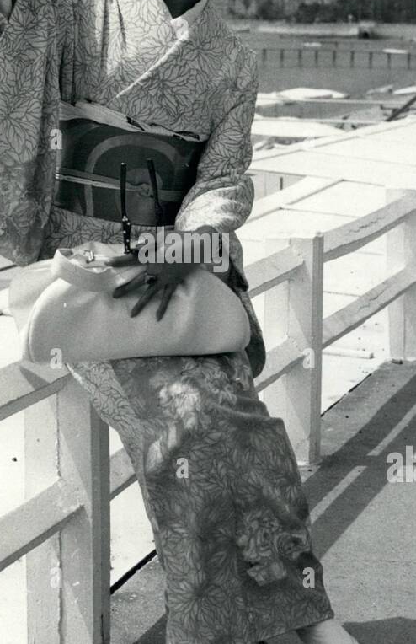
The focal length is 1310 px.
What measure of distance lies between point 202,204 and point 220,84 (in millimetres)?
277

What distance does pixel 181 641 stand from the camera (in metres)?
2.70

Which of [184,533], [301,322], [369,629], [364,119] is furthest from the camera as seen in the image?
[364,119]

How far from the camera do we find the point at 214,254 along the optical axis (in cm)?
274

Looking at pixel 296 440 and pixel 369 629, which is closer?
pixel 369 629

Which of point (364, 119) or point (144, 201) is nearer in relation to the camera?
point (144, 201)

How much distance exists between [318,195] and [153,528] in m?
6.14

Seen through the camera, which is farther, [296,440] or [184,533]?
[296,440]

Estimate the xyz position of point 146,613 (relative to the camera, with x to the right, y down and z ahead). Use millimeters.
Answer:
(-158, 742, 3351)

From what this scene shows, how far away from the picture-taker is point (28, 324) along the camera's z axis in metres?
2.66

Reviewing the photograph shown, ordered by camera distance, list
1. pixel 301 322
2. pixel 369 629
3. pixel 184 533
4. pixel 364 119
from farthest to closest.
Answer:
pixel 364 119, pixel 301 322, pixel 369 629, pixel 184 533

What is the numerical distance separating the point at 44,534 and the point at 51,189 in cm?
76

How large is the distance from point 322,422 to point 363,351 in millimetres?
1227

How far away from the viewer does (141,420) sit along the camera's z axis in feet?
8.77

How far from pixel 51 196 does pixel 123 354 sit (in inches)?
16.3

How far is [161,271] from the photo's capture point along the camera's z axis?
8.75 ft

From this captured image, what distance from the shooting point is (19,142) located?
2711 mm

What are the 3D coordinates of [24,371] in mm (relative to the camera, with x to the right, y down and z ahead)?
(-387, 104, 2758)

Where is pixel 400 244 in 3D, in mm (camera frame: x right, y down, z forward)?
(857, -344, 5831)

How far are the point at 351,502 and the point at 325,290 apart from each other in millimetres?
3150

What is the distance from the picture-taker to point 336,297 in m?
7.11

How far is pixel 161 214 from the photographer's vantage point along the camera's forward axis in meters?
2.84

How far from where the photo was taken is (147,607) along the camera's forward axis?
3.39 metres
